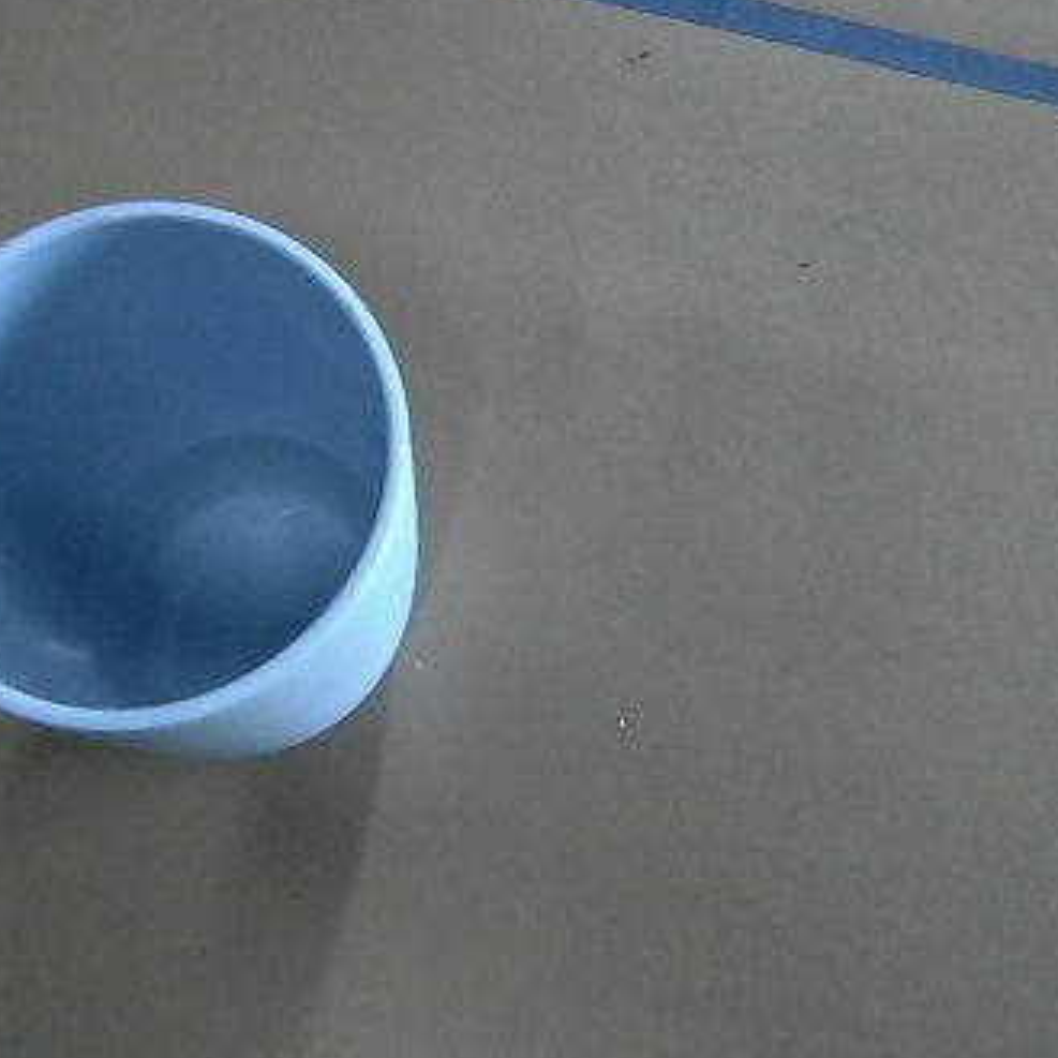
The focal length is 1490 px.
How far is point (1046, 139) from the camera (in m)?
0.341
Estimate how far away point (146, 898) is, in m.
0.296
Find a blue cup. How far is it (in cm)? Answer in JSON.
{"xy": [139, 474], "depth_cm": 30.1}
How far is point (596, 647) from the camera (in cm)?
30.9
